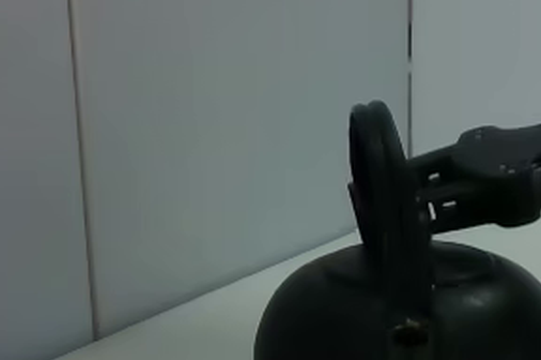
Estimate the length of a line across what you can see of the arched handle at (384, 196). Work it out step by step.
Real size ~ 8.7 cm
Endpoints: (358, 105), (419, 316)
Size in pixels = sqrt((419 - 358)**2 + (316 - 105)**2) = 220 px
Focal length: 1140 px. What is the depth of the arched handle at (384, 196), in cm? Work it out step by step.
Depth = focal length * real size / size in pixels = 1140 * 8.7 / 220 = 45.1 cm
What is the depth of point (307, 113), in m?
0.834
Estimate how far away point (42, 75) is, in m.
0.624
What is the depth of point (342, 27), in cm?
85.6
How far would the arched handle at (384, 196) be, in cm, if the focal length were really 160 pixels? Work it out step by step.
Depth = focal length * real size / size in pixels = 160 * 8.7 / 220 = 6.3 cm
